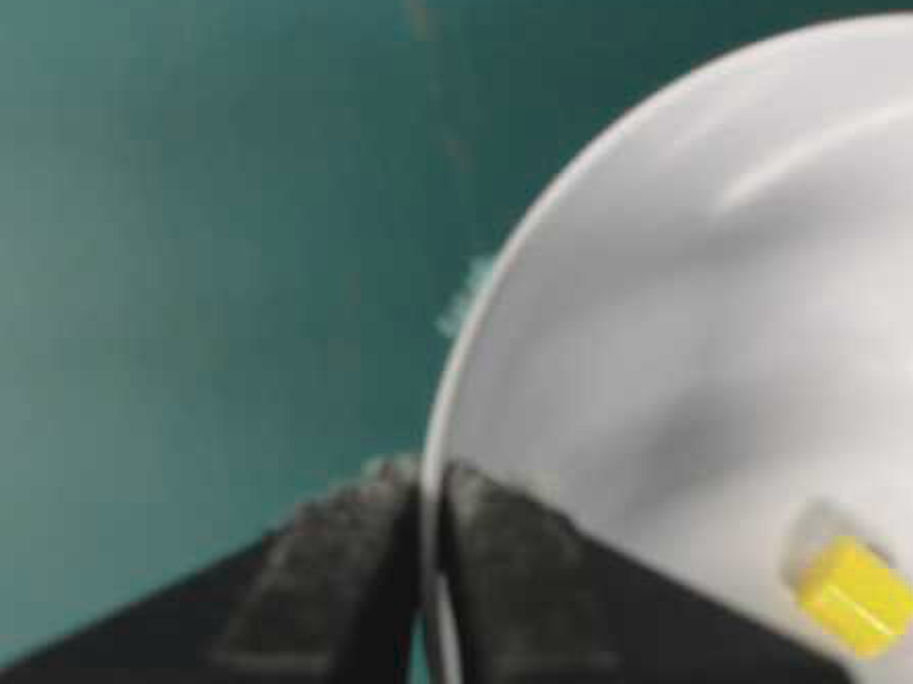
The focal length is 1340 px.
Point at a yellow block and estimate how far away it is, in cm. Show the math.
Pixel: (852, 592)
Endpoints: (816, 557), (896, 637)
Apparent span = √((896 − 816)² + (637 − 557)²) = 113 px
True span ≈ 1.6 cm
Depth = focal length × true span ÷ apparent span = 1340 × 1.6 ÷ 113 = 19.0 cm
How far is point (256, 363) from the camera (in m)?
0.239
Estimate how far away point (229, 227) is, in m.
0.242
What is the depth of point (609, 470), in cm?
19.6
